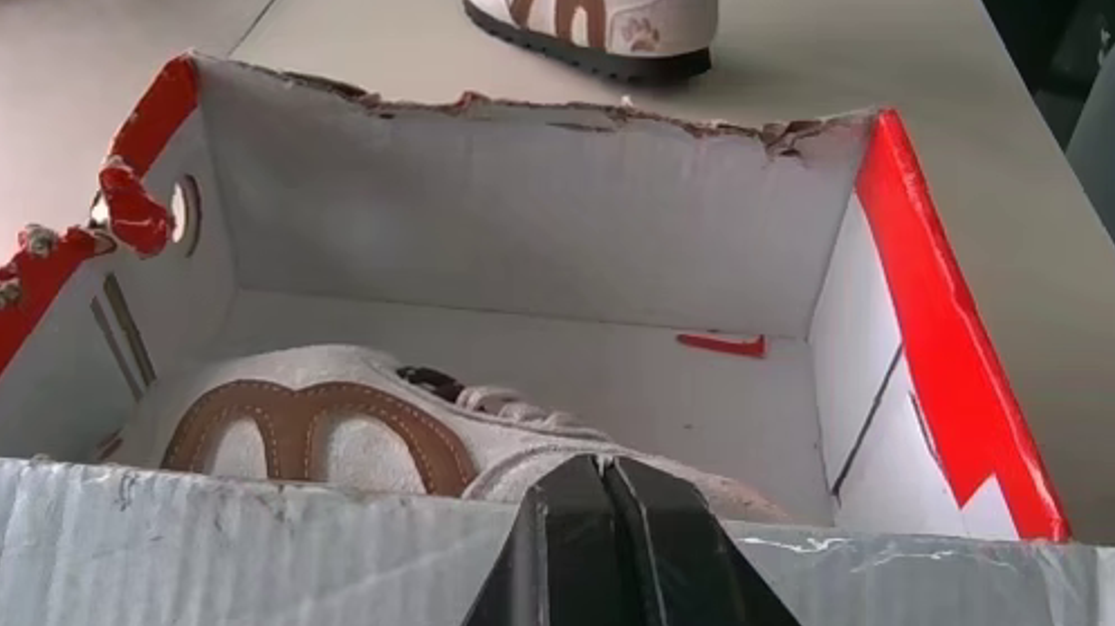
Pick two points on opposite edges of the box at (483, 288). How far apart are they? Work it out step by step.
True size ≈ 16.9 cm
Endpoints: (23, 250), (982, 330)
Size in the image = √((982 − 23)² + (330 − 250)²) = 962 px
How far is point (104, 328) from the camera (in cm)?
18.1
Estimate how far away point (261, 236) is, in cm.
24.5
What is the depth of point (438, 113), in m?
0.218
